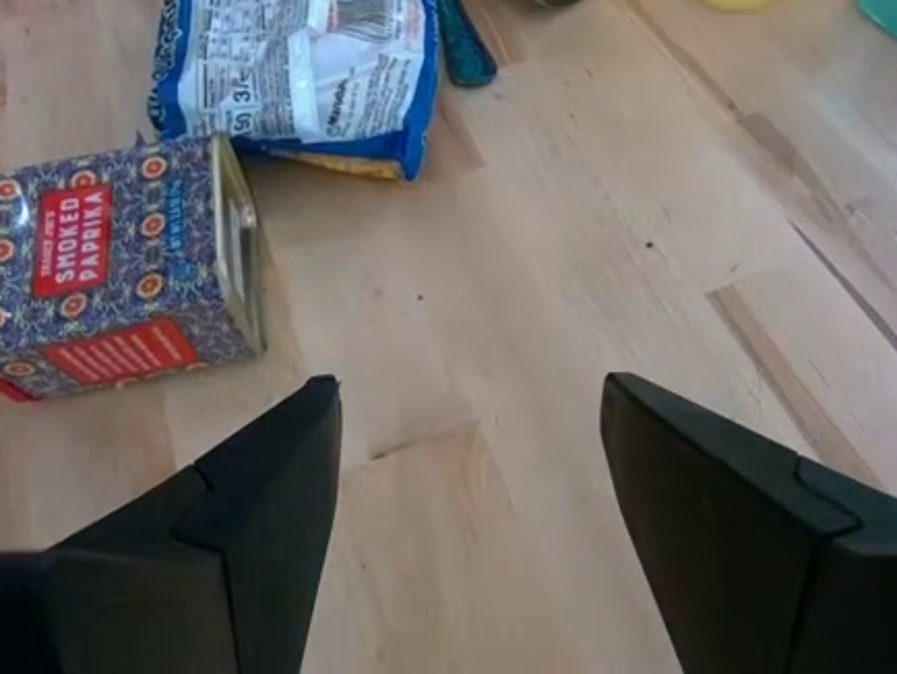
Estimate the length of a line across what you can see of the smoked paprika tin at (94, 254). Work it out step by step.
True span ≈ 7.2 cm
Endpoints: (78, 157), (117, 383)
Span in pixels = √((117 - 78)² + (383 - 157)²) = 229 px
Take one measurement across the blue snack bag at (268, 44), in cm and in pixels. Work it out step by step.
True span ≈ 11.0 cm
Endpoints: (160, 30), (437, 68)
Span in pixels = √((437 - 160)² + (68 - 30)²) = 280 px
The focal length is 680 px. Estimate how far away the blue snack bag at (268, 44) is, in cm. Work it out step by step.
Distance from the camera = focal length × true span / span in pixels = 680 × 11.0 / 280 = 26.7 cm
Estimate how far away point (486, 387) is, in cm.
21.1
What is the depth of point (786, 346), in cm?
21.2
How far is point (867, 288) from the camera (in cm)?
22.1
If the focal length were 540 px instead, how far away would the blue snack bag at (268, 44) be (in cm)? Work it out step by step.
Distance from the camera = focal length × true span / span in pixels = 540 × 11.0 / 280 = 21.2 cm
